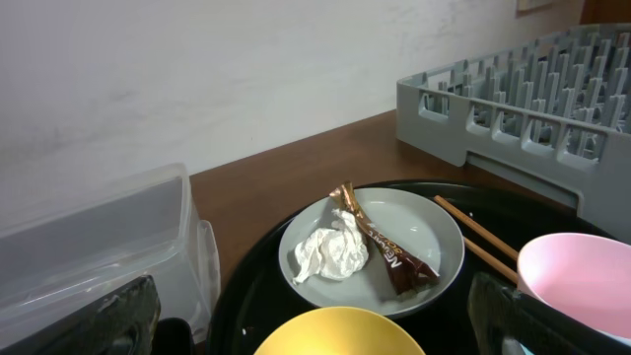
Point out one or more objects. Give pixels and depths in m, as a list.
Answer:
- brown-gold crinkled wrapper [393, 258]: 0.292 m
- crumpled white tissue [330, 250]: 0.323 m
- grey-white round plate [434, 229]: 0.352 m

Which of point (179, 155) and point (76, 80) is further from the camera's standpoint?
point (179, 155)

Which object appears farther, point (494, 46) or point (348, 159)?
point (494, 46)

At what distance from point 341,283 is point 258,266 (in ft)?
0.304

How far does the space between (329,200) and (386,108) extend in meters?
0.393

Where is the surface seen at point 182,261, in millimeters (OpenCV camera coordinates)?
(-104, 65, 247)

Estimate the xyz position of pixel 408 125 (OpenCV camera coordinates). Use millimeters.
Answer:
(157, -90, 548)

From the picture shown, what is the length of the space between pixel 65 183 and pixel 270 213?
0.359 metres

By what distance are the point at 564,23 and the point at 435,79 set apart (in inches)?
21.95

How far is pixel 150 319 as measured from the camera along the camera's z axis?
0.091 metres

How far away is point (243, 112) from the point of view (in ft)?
1.965

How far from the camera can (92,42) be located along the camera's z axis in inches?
18.54

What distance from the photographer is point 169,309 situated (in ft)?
0.854

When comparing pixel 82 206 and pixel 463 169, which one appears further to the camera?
pixel 463 169

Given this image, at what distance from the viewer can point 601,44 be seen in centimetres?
60.8

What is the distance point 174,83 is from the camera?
1.754ft

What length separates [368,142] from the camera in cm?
60.1

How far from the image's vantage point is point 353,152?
57.5cm
